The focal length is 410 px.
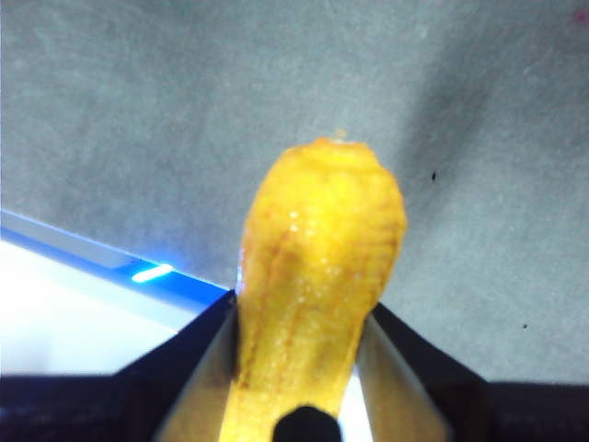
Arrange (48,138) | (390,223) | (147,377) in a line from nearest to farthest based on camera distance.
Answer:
(147,377)
(390,223)
(48,138)

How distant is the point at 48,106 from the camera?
0.315 meters

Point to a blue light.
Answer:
(153,273)

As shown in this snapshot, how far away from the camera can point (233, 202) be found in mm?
311

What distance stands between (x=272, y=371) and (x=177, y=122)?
0.794ft

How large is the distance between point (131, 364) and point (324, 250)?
4.7cm

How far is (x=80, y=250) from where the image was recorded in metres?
0.333

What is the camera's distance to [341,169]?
10.2cm

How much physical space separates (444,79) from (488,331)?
0.595 ft

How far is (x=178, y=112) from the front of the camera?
0.305 m

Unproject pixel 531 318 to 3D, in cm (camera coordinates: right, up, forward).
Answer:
(16.4, -7.1, 29.9)

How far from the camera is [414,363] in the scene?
0.088 metres

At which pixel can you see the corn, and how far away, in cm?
(317, 250), 9.8 cm

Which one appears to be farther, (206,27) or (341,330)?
(206,27)

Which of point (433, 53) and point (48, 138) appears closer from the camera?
point (433, 53)

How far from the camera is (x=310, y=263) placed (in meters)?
0.099

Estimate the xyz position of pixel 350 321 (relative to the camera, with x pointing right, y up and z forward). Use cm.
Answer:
(1.3, -2.6, 10.7)

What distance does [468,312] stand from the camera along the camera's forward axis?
303mm

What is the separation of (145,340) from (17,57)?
0.237 metres
